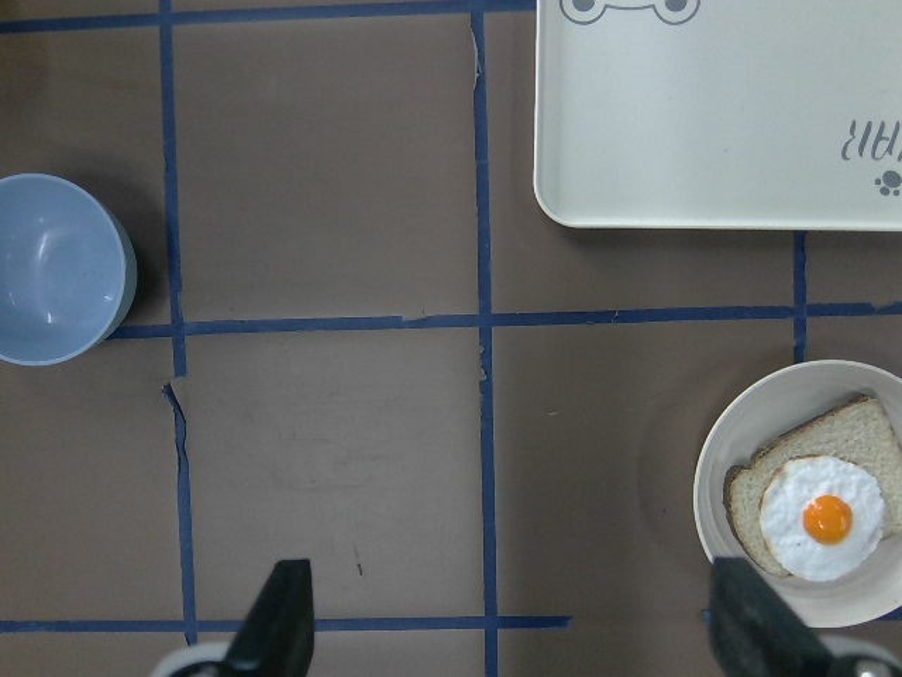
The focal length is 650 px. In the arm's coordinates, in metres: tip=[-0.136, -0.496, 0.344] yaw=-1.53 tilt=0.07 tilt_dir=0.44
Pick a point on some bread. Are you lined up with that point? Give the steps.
Bread: at (853, 433)
Going straight down, the gripper lands at: (484, 397)
Offset right in the picture: about 0.273 m
Offset up in the picture: about -0.025 m
Picture right, in the arm's axes = (cos(yaw), sin(yaw)) = (cos(-1.53), sin(-1.53)) = (0.041, -0.999)
Picture up, in the arm's axes = (-sin(yaw), cos(yaw)) = (0.999, 0.041)
Move = offset right * picture right + offset up * picture up = 0.273 * (0.041, -0.999) + (-0.025) * (0.999, 0.041) = (-0.014, -0.274) m
Goal = tip + move = (-0.136, -0.496) + (-0.014, -0.274) = (-0.150, -0.770) m
Length of the move = sqrt((-0.014)^2 + (-0.274)^2) = 0.274 m
Lined up (within 0.02 m)? 0.274 >= 0.02, so no
